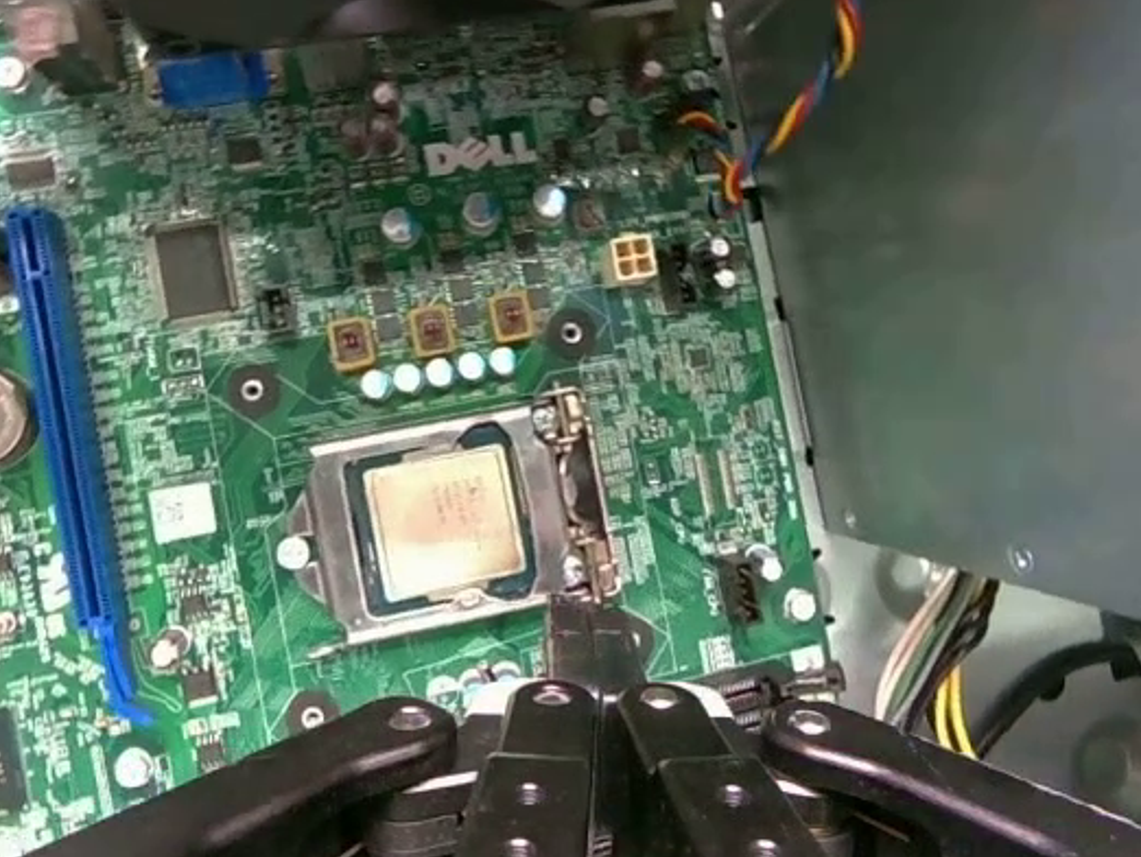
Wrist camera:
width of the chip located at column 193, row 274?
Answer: 0.7 inches
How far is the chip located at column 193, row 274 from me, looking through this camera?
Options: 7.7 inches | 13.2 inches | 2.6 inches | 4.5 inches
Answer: 7.7 inches
